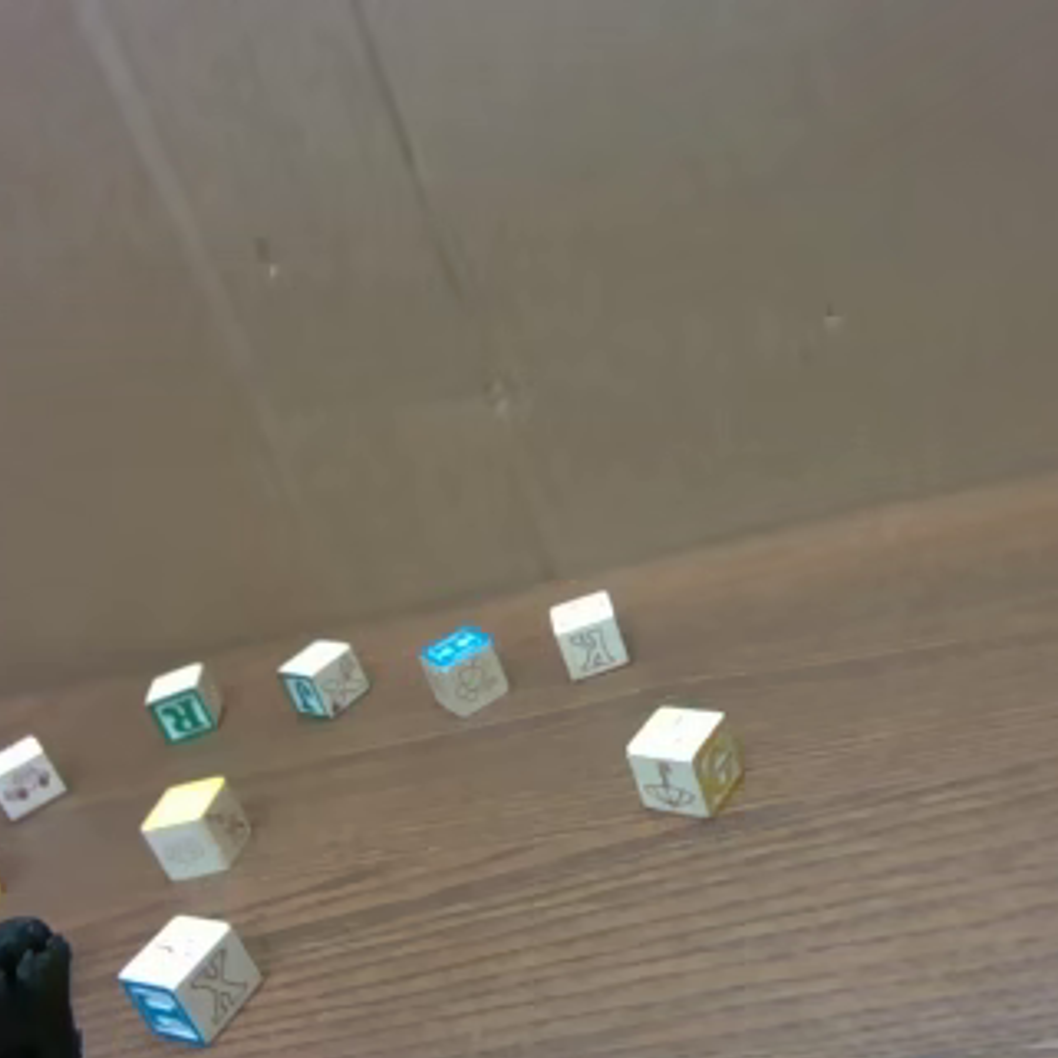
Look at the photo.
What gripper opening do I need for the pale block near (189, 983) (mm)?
44 mm
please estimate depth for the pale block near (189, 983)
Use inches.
14.6 in
